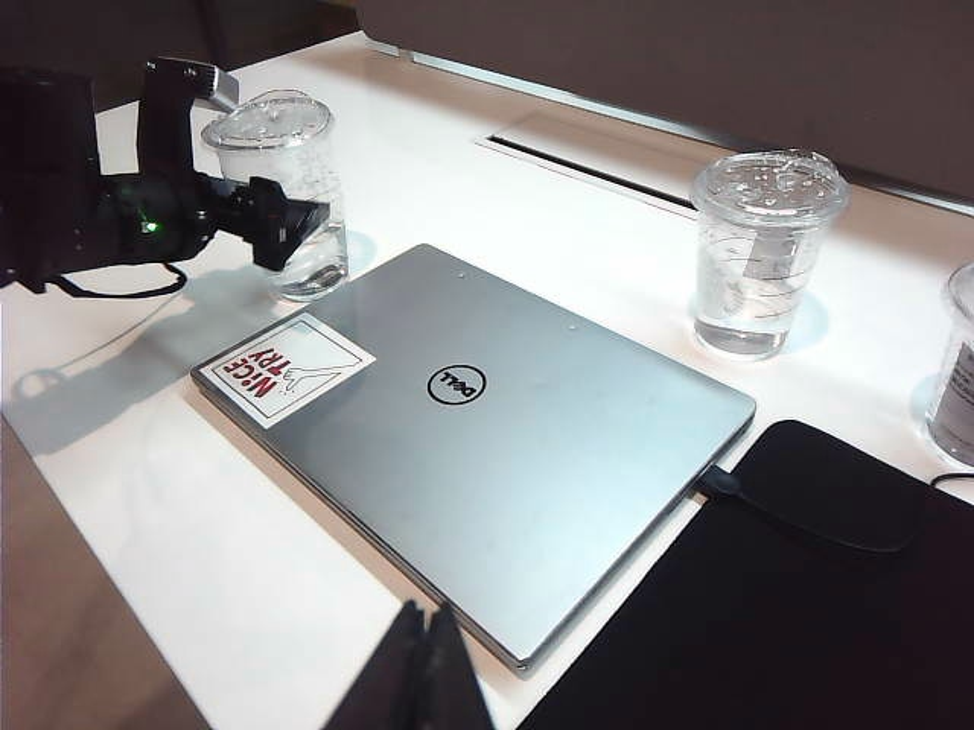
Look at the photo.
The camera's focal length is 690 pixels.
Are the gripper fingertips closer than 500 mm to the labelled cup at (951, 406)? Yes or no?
yes
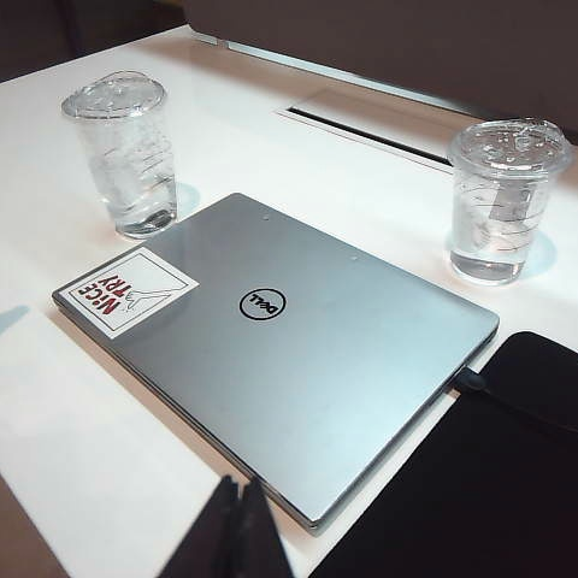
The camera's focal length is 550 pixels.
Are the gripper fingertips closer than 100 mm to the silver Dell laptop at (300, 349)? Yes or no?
no
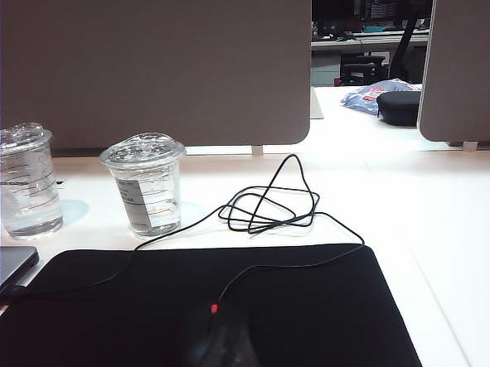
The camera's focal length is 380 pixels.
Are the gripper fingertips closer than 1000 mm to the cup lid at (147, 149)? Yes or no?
yes
